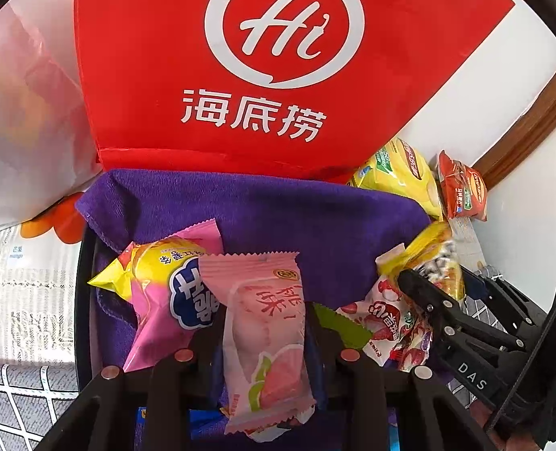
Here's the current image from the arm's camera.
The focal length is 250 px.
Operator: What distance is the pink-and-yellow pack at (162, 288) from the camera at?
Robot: 96 millimeters
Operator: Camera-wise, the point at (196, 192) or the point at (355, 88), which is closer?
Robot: The point at (355, 88)
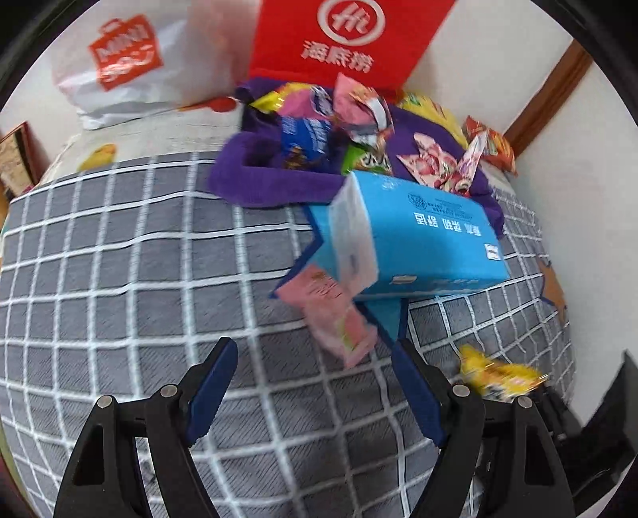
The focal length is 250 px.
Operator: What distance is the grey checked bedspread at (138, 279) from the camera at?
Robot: 143 millimeters
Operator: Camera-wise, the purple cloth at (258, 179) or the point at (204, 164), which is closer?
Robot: The purple cloth at (258, 179)
